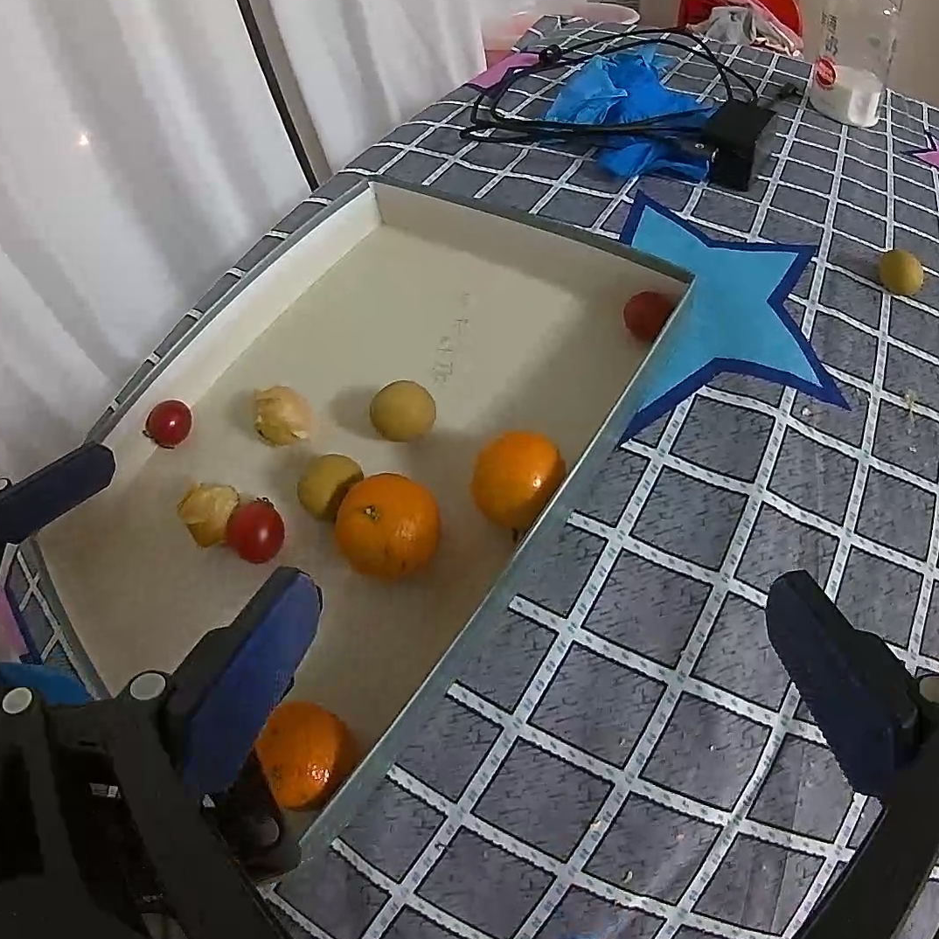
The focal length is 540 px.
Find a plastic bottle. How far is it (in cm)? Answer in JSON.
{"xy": [851, 61], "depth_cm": 32.1}
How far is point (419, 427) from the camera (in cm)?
21.6
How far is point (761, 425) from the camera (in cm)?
21.6
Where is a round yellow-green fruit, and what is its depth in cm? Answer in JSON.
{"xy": [404, 408], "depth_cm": 21.2}
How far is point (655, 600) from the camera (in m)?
0.185
